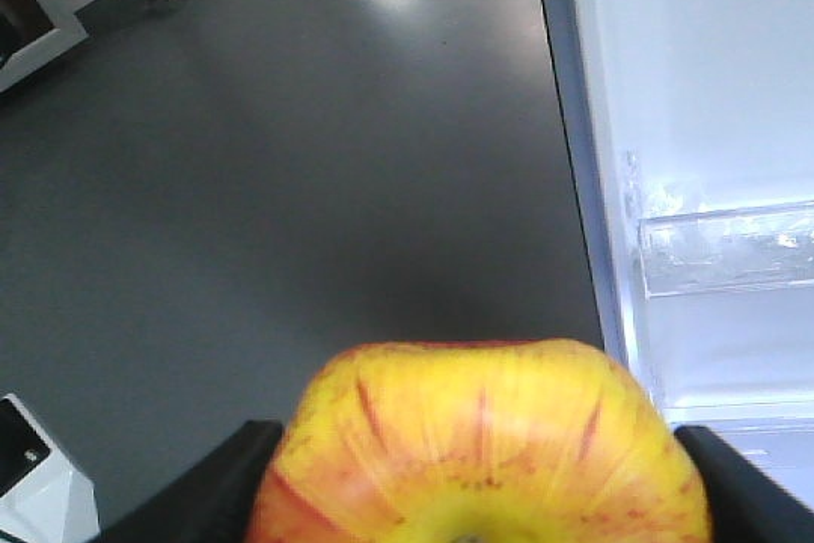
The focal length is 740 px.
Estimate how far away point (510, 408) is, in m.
0.10
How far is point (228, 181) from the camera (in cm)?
216.6
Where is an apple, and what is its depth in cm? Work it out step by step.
Pixel: (480, 510)
Edges: (253, 508), (707, 508)
Size in pixels = 707 − 253 = 454 px
Physical size ≈ 5.8 cm
Distance = focal length × physical size / size in pixels = 740 × 5.8 / 454 = 9.5 cm
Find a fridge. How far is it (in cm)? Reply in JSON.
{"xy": [765, 104], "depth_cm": 53.5}
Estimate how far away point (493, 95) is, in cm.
214.2
